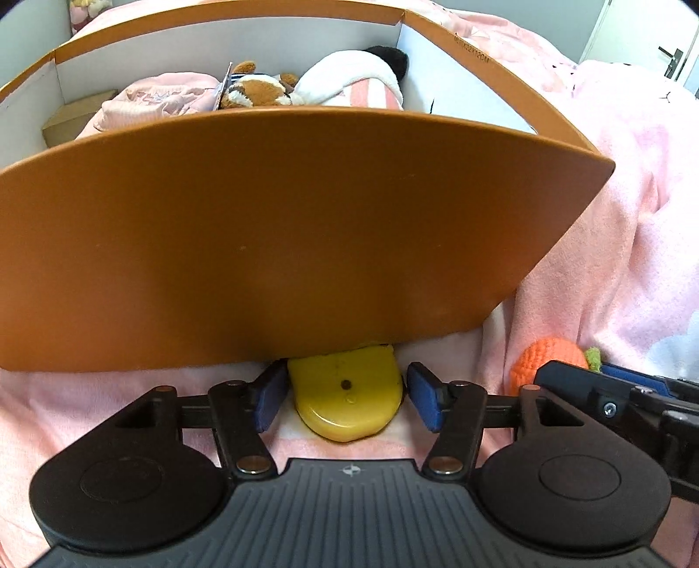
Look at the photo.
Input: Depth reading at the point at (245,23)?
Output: 159 mm
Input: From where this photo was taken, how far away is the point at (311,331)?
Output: 119 mm
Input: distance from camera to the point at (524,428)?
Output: 69 mm
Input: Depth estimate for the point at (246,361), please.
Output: 137 mm
